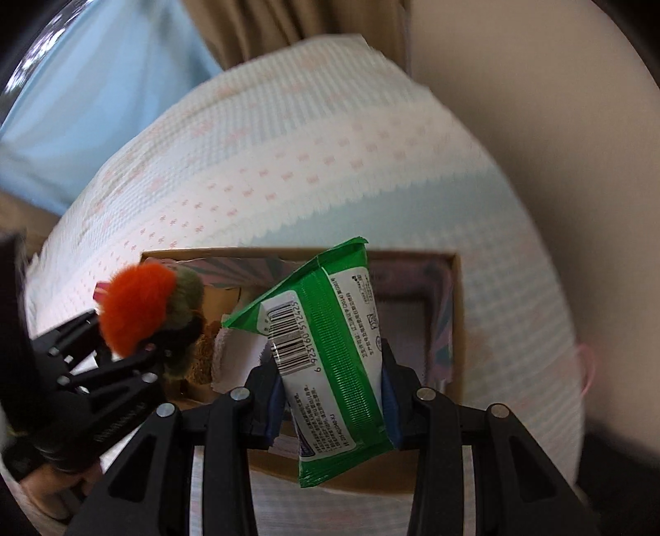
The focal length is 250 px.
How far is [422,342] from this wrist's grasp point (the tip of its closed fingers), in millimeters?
127

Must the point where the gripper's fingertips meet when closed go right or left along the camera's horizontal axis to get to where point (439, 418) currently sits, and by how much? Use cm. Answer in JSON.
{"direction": "right", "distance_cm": 3.1}

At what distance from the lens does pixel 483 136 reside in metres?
0.418

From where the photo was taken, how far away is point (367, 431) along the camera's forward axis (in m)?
0.091

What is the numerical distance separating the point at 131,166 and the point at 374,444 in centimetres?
71.1

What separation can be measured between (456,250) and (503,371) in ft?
0.459

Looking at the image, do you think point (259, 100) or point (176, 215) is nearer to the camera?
point (176, 215)

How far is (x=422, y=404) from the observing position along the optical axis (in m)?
0.070

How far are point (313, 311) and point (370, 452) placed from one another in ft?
0.219

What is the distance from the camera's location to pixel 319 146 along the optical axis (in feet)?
1.072

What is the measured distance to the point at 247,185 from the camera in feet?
1.093

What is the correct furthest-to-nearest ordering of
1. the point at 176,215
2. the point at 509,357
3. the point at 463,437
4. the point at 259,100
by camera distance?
the point at 259,100 → the point at 176,215 → the point at 509,357 → the point at 463,437

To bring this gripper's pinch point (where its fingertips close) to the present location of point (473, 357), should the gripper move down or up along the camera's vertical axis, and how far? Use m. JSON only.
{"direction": "down", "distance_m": 0.039}

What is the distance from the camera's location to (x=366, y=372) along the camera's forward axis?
93 millimetres

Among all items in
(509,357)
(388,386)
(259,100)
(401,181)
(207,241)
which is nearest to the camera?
(388,386)

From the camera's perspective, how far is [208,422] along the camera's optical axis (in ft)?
0.200

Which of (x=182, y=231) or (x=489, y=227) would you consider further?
(x=182, y=231)

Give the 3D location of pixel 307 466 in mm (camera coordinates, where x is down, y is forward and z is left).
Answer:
(83, 92, 10)

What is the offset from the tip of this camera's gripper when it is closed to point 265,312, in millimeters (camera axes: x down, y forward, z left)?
(-23, -28, 28)

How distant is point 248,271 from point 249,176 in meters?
0.200

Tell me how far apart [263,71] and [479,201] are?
19.94 inches

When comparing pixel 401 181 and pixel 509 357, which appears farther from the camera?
pixel 401 181

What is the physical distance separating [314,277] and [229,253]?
0.392 feet

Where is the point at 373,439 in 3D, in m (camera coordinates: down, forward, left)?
(0.066, 0.091, -0.018)

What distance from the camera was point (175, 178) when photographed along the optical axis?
385 millimetres

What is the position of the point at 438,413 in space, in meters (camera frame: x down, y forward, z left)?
(0.040, 0.065, -0.033)

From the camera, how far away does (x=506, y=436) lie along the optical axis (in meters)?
0.051
